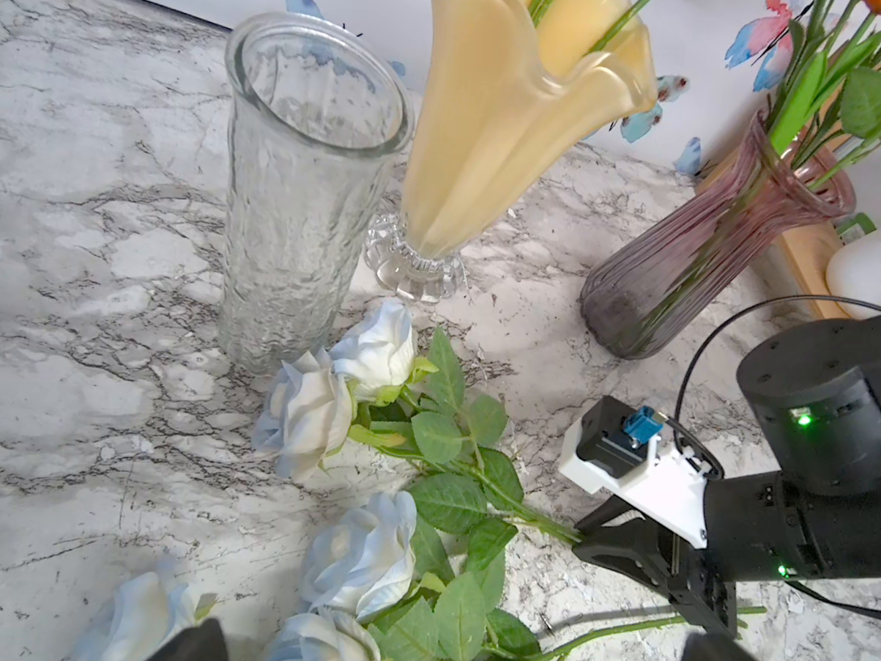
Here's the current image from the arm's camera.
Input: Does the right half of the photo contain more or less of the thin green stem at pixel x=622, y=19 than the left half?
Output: More.
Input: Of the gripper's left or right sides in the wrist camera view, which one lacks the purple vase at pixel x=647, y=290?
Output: Left.
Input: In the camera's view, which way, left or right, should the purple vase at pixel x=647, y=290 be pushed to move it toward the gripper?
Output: Left.
